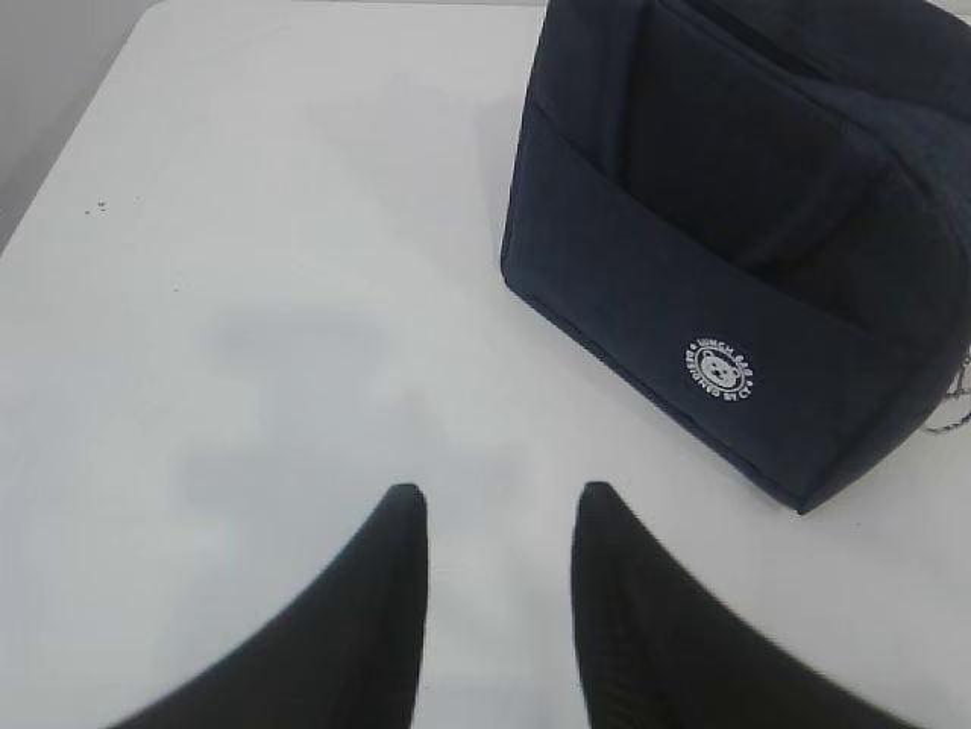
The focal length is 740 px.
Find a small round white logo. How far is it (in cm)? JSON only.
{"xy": [719, 371], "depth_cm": 33.0}
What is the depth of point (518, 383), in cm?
38.4
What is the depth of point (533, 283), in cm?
39.7
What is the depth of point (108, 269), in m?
0.426
